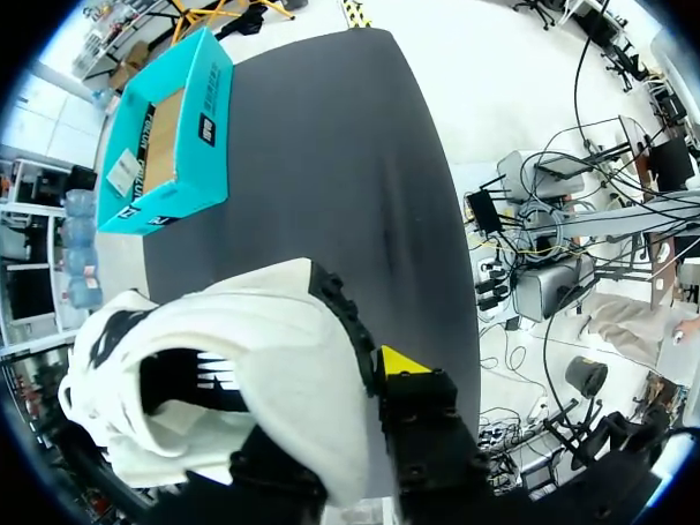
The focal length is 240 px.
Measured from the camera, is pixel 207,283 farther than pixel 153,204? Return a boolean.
true
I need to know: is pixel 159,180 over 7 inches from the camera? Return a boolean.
true
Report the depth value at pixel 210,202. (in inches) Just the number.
15.6
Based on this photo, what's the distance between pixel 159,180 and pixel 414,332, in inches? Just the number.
25.6
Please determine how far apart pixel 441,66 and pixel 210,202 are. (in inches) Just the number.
61.0
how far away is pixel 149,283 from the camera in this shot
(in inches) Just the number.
17.4
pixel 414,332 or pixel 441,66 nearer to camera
pixel 414,332
